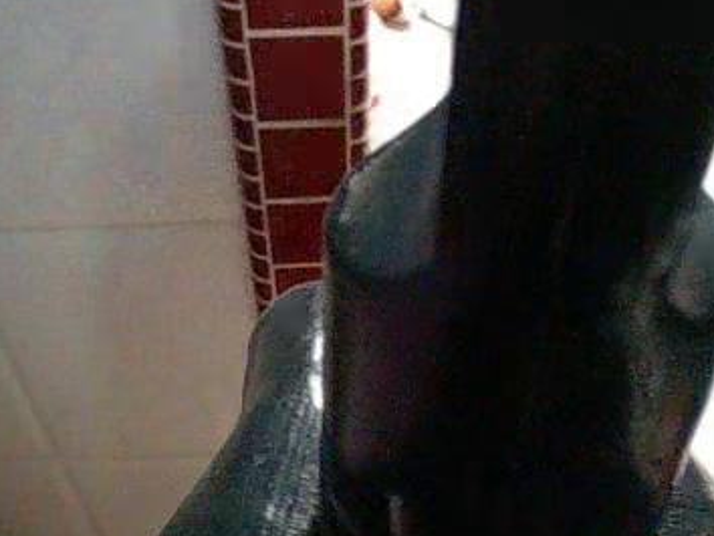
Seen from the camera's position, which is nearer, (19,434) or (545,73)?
(545,73)

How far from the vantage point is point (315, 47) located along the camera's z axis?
1.217ft

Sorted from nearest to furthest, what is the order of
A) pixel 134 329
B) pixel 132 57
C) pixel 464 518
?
1. pixel 464 518
2. pixel 132 57
3. pixel 134 329

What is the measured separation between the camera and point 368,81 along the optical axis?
1.280 feet

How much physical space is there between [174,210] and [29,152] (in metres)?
0.074

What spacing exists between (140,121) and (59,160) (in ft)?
0.158

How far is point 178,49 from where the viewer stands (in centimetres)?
37.2

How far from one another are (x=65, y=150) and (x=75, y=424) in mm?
238

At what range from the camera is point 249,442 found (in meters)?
0.068

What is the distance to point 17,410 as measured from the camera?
555 mm

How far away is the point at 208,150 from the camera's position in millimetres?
410

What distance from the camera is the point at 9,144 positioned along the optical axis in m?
0.404

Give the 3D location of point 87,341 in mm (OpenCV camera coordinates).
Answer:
(-166, 46, 508)

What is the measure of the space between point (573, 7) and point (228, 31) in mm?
328

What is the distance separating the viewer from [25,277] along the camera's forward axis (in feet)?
1.529

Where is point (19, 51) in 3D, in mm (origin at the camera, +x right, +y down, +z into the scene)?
(-148, -94, 371)

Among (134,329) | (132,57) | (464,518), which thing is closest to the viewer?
(464,518)

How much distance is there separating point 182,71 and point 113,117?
0.140ft

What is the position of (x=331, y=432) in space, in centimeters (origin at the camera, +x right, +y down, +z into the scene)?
(-0.2, 1.2, 6.0)

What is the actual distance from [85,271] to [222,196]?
98mm

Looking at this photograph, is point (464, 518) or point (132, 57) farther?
point (132, 57)

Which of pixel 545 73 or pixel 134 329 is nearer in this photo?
pixel 545 73

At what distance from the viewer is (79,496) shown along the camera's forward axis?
0.643 metres
